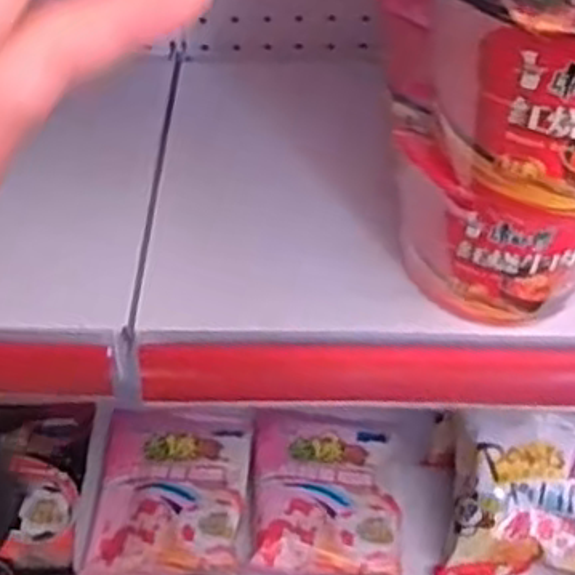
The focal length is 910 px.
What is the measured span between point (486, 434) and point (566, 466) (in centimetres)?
6.4

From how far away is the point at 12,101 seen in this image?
0.18 meters

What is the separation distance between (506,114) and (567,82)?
32 millimetres

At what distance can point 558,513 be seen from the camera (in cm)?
72.0

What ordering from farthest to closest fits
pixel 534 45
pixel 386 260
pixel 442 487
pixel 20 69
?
pixel 442 487 → pixel 386 260 → pixel 534 45 → pixel 20 69

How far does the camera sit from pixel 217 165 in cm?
59.7

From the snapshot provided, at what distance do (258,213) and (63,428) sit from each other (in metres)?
0.36

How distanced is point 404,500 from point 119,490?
0.804 ft

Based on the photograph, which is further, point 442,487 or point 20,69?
point 442,487

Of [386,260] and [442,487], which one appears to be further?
[442,487]

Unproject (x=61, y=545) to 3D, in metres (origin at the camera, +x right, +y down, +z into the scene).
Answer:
(-0.185, 0.211, 0.760)

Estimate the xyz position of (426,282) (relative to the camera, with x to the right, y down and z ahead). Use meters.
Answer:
(0.079, -0.003, 0.524)

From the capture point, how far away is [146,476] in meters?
0.80

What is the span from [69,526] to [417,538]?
29.0 centimetres

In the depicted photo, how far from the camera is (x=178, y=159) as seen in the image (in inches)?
23.83

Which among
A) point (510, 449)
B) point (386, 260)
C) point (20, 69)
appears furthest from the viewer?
point (510, 449)

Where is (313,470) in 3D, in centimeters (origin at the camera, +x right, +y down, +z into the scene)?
(2.2, 15.9, 80.8)

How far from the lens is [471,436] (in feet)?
2.40

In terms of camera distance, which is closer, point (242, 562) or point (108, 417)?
point (242, 562)

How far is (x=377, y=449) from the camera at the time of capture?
0.83 meters

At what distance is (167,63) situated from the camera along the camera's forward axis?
69.6 cm

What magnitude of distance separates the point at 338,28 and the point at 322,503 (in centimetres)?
39.1

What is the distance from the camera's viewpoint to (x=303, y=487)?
78.9cm
